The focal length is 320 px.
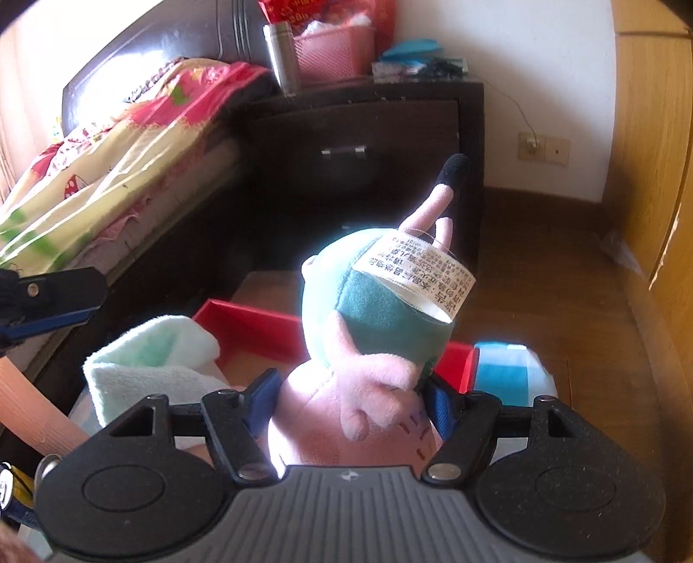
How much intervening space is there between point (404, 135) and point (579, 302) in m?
0.56

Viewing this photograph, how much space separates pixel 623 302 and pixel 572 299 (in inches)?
6.56

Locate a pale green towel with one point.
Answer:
[152, 364]

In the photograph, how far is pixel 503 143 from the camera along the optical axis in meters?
0.79

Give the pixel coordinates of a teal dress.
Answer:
(381, 329)

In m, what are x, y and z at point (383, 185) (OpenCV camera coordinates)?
(0.069, -0.230, 0.609)

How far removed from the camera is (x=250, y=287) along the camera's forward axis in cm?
47.4

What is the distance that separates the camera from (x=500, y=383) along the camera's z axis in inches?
10.62

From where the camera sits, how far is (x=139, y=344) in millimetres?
167

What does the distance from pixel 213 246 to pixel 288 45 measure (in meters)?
0.48

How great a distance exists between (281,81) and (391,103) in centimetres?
28.5

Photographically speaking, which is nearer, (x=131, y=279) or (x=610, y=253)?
(x=131, y=279)

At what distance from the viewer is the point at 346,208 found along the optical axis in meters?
0.68

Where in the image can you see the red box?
(251, 325)

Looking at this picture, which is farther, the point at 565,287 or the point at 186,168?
the point at 565,287

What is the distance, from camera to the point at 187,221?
56.7 centimetres

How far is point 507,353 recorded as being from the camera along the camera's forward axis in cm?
29.3

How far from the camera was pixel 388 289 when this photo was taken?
97 millimetres

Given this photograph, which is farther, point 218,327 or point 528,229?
point 528,229

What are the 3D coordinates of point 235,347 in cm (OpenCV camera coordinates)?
(-13.1, 5.4, 35.4)
